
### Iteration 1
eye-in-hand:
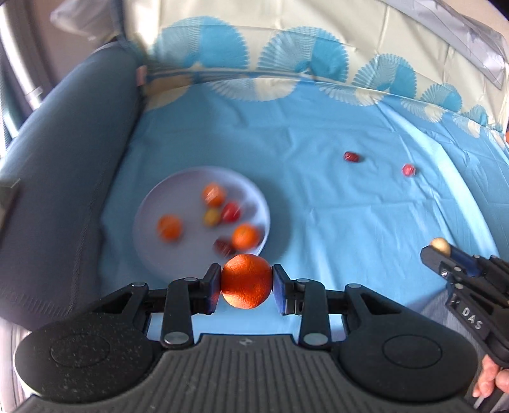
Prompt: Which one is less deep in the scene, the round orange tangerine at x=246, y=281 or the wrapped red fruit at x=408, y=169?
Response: The round orange tangerine

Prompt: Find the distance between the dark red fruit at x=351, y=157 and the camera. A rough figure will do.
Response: 0.44 m

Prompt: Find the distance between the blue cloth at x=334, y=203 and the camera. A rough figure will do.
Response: 0.40 m

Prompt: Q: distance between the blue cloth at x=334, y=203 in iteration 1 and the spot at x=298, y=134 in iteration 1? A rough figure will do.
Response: 0.19 m


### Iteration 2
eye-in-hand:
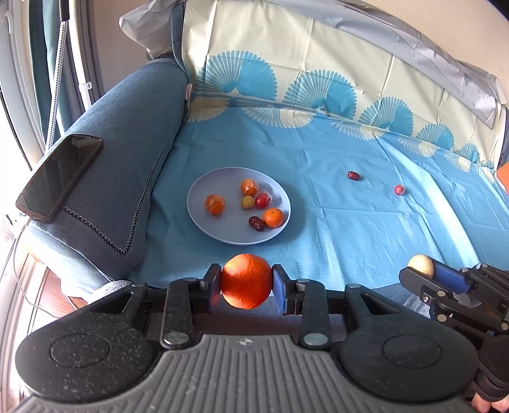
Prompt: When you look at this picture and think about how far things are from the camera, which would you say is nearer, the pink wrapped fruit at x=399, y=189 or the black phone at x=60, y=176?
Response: The black phone

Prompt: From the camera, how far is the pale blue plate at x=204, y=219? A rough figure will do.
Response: 0.42 m

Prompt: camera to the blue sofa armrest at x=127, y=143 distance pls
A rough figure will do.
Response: 0.37 m


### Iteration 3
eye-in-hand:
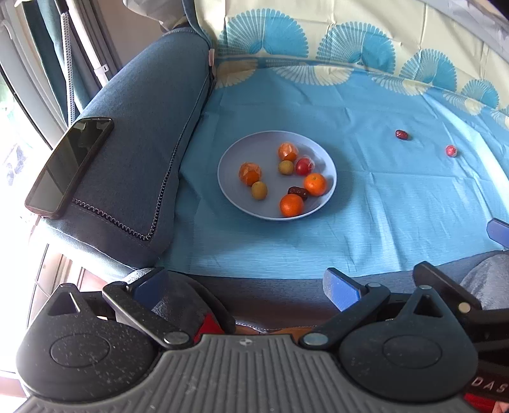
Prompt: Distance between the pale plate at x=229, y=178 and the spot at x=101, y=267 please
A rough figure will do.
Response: 0.25 m

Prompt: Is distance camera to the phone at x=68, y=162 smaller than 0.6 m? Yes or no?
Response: Yes

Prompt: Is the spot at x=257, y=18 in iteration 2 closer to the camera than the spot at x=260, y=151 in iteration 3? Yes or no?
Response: No

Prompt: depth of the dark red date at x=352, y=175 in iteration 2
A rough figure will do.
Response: 0.57 m


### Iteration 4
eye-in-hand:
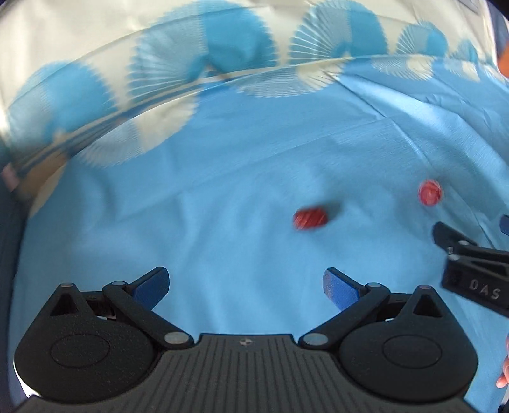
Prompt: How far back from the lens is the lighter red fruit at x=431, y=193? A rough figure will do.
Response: 0.20 m

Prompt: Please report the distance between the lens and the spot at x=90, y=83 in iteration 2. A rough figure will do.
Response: 0.61 m

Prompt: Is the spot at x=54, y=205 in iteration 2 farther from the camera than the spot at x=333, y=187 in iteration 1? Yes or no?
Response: No


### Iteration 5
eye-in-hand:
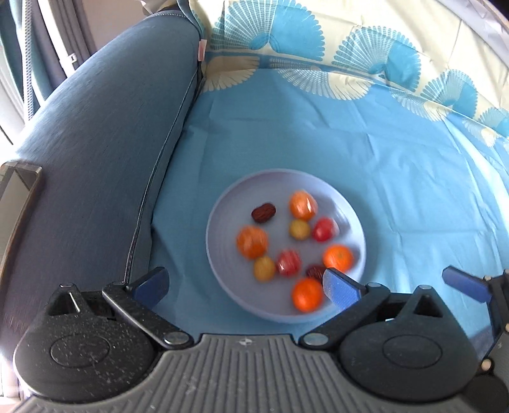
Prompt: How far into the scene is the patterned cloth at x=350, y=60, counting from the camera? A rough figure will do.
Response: 0.46 m

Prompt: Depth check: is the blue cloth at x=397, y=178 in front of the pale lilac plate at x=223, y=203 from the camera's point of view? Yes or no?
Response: No

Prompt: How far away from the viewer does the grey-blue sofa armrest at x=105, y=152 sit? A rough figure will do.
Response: 0.21 m

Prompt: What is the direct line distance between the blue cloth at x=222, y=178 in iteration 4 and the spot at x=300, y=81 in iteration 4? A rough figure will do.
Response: 0.25 m

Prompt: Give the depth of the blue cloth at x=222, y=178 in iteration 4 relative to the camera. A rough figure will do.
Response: 0.27 m

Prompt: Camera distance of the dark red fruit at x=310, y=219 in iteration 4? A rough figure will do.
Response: 0.21 m

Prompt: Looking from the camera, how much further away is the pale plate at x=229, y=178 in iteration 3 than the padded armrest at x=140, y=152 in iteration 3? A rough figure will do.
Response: 0.08 m

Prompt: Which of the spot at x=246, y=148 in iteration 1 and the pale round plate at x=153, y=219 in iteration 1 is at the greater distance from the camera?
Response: The spot at x=246, y=148 in iteration 1

